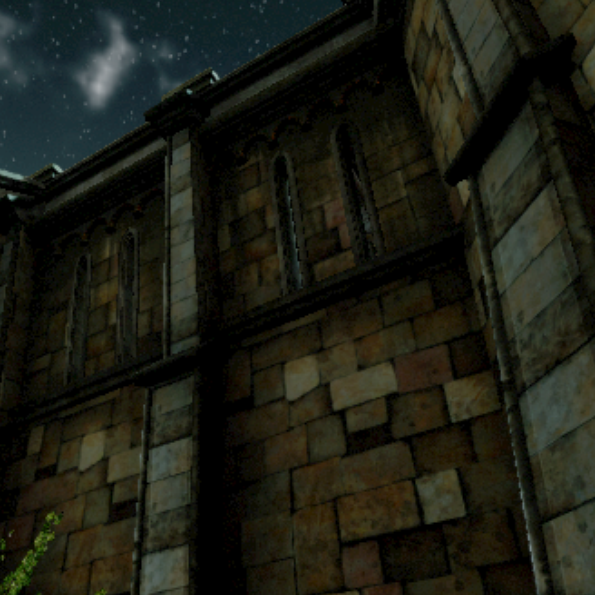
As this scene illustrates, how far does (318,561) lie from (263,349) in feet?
8.72

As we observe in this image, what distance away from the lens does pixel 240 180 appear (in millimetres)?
8771

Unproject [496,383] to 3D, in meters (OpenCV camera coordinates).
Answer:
(1.81, 0.81, 5.19)

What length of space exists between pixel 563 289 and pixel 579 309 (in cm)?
21

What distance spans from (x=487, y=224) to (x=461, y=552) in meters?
2.60

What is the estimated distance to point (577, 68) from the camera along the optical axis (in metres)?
4.60

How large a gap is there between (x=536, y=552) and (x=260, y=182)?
21.5ft

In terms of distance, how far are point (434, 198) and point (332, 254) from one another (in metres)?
1.33

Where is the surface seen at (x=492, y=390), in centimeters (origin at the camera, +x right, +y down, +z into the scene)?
(178, 88, 519)

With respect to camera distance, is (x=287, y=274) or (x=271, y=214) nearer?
(x=287, y=274)

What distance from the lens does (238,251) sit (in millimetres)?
8053

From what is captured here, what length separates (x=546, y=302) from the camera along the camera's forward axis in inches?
136

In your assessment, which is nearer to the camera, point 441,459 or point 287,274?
point 441,459

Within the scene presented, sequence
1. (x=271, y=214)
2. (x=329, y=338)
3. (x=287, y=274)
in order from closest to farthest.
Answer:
(x=329, y=338) → (x=287, y=274) → (x=271, y=214)

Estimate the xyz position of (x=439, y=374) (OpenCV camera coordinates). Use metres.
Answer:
(1.39, 0.78, 5.55)

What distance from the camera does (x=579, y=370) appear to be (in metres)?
3.04

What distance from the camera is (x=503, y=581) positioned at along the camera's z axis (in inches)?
165

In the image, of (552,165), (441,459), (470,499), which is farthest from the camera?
(441,459)

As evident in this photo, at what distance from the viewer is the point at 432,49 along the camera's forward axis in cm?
717

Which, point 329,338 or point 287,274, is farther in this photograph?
point 287,274

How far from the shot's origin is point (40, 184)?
35.9ft

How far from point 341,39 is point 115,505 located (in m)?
7.14

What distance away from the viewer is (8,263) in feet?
32.5
